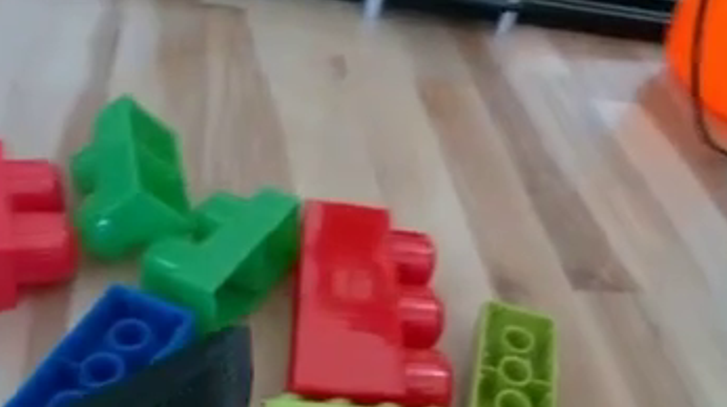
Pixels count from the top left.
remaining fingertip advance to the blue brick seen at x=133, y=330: 11.3 centimetres.
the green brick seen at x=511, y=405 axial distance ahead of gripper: 12.2 centimetres.
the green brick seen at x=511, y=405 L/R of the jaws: Right.
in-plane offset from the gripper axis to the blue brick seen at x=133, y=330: Left 11.6 centimetres, then down 5.5 centimetres.
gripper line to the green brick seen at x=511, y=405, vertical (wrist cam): Down 9.2 centimetres.
